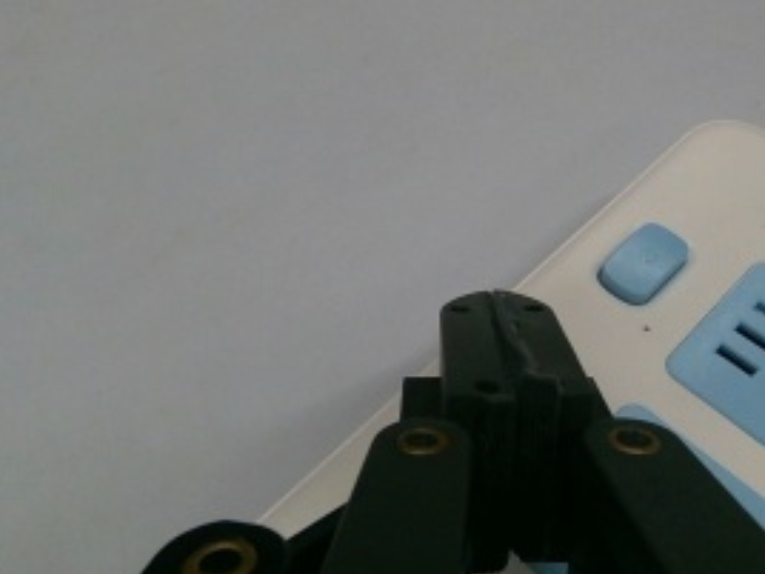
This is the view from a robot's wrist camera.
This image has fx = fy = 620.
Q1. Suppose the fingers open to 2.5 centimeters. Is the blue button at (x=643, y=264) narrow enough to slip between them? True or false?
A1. True

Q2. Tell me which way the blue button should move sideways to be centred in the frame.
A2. left

